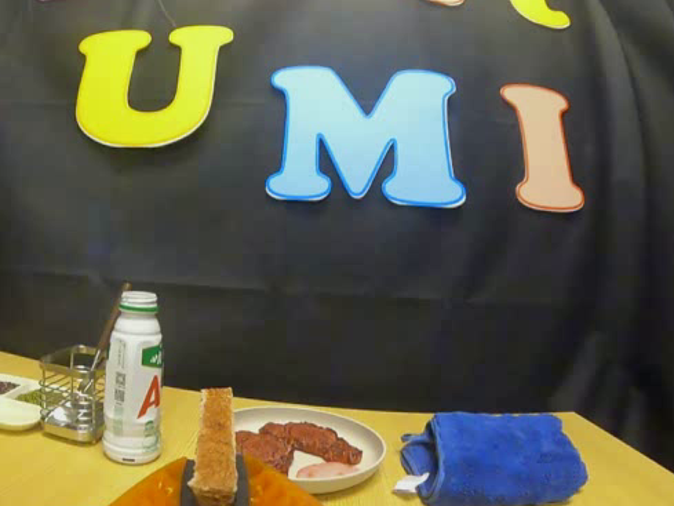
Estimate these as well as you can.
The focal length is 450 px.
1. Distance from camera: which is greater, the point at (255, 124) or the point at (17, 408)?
The point at (255, 124).
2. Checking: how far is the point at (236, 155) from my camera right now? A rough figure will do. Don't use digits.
Seventy-eight centimetres.
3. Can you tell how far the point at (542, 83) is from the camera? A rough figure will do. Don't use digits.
Eighty-seven centimetres.
